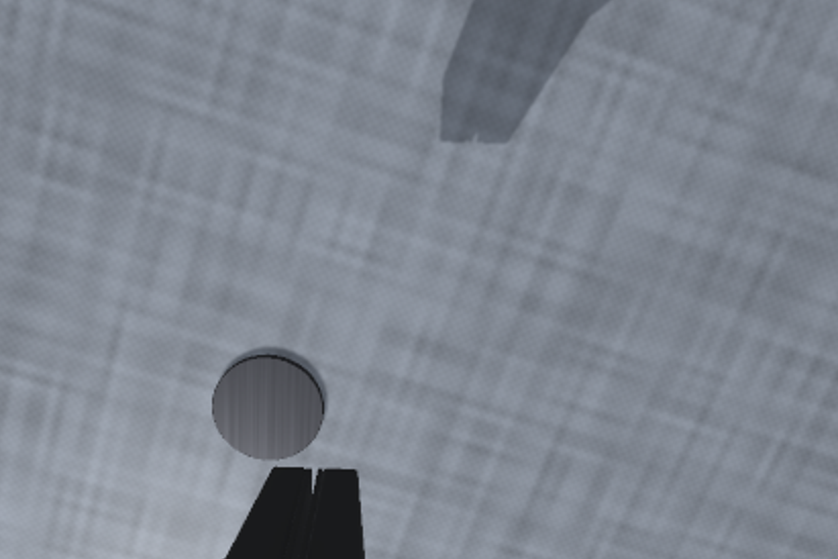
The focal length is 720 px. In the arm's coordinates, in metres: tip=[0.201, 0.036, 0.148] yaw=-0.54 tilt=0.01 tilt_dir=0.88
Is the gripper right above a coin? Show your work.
Coin: pixel (268, 407)
Going straight down, the gripper lands at: (342, 368)
Gap right in the picture ≈ -0.015 m
Gap up in the picture ≈ -0.009 m
Picture right, in the arm's axes = (cos(yaw), sin(yaw)) = (cos(-0.54), sin(-0.54)) = (0.858, -0.514)
Picture up, in the arm's axes = (-sin(yaw), cos(yaw)) = (0.514, 0.858)
Move = gap right * picture right + gap up * picture up = -0.015 * (0.858, -0.514) + (-0.009) * (0.514, 0.858) = (-0.017, 0.000) m
Target = tip + move = (0.201, 0.036) + (-0.017, 0.000) = (0.184, 0.036) m
Distance to move = sqrt((-0.017)^2 + 0.000^2) = 0.017 m
Lined up (within 0.02 m)? 0.017 < 0.02, so yes
